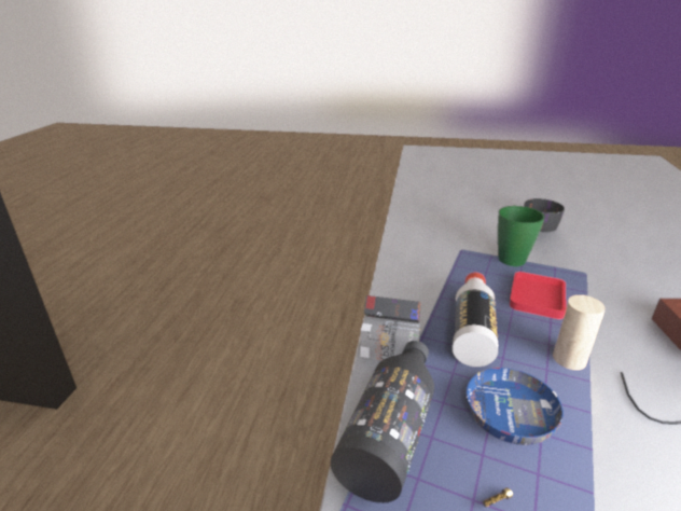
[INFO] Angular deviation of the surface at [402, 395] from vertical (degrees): 71
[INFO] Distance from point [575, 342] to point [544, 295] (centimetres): 16.7
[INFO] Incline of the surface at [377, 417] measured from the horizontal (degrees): 4
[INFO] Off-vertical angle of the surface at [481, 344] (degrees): 0
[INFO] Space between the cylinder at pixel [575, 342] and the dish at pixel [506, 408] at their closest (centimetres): 6.4
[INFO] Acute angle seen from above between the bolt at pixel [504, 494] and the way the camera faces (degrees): 66
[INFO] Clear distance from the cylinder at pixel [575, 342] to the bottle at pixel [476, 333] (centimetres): 7.5
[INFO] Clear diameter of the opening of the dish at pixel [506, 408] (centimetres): 10.0
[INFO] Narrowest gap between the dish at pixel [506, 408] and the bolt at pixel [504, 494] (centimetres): 5.5
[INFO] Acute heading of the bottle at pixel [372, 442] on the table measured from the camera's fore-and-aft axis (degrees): 23
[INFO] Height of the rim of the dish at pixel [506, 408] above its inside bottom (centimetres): 1.5
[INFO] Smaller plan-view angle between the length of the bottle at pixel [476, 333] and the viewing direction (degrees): 14
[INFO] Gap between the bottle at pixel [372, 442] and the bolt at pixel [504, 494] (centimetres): 7.2
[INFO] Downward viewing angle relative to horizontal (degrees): 29
